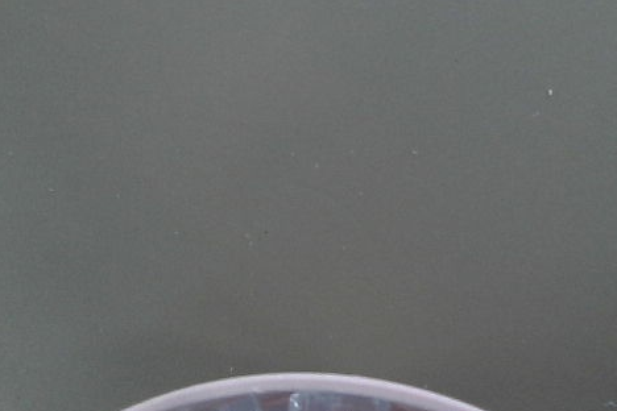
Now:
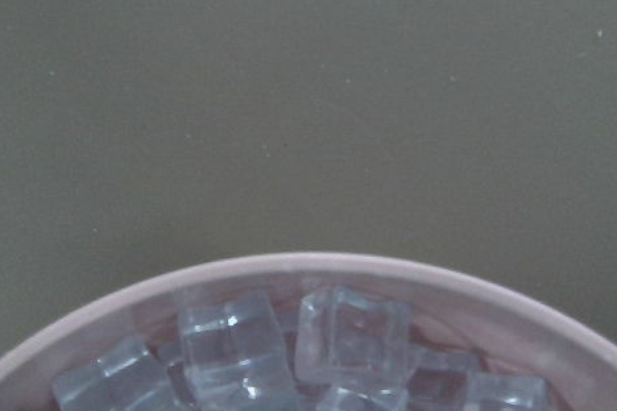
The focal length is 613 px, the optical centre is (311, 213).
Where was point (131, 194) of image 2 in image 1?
[130, 293]
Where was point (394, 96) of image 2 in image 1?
[362, 175]
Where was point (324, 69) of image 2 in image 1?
[294, 157]
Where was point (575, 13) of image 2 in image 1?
[524, 76]
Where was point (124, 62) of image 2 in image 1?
[113, 172]
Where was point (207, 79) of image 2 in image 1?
[189, 179]
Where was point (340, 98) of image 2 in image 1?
[312, 182]
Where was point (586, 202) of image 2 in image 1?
[558, 254]
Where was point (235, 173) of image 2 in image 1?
[223, 263]
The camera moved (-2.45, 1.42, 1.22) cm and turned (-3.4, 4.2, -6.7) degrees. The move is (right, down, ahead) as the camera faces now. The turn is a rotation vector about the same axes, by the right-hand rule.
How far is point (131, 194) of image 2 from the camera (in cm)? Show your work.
Same point in image 1: (130, 293)
Lens distortion: small
Corrected for the turn = (130, 293) rotated by (3.4, -4.2, 6.7) degrees = (75, 233)
Parallax in x = 75 − 131 = -56 px
Pixels from centre = 75 − 311 = -236 px
Depth = (focal length × move right − pixels from centre × move ahead) / parallax = (613 × (-2.45) − (-236) × 1.22) / (-56) = (-1501.85 − (-287.92)) / (-56) = -1213.93 / (-56) = 21.7 cm
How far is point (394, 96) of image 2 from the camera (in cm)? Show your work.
Same point in image 1: (362, 175)
Lens distortion: small
Corrected for the turn = (362, 175) rotated by (3.4, -4.2, 6.7) degrees = (323, 142)
Parallax in x = 323 − 394 = -71 px
Pixels from centre = 323 − 311 = 12 px
Depth = (focal length × move right − pixels from centre × move ahead) / parallax = (613 × (-2.45) − 12 × 1.22) / (-71) = (-1501.85 − 14.64) / (-71) = -1516.49 / (-71) = 21.4 cm
